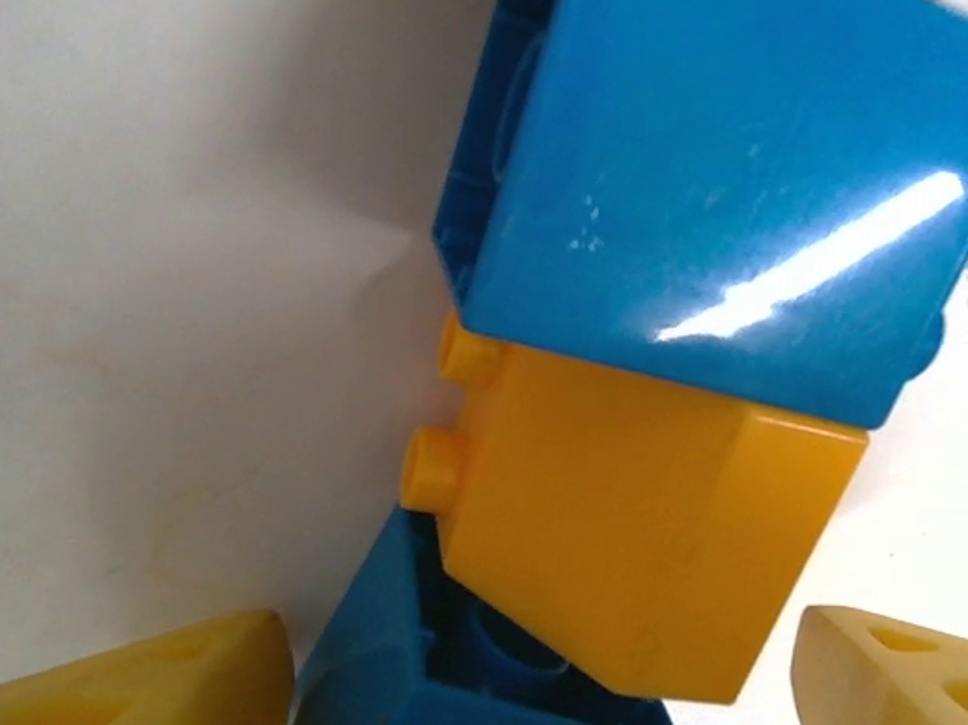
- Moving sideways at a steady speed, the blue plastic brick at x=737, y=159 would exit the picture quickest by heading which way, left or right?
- right
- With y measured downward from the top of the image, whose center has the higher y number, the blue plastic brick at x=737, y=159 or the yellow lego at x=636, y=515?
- the yellow lego
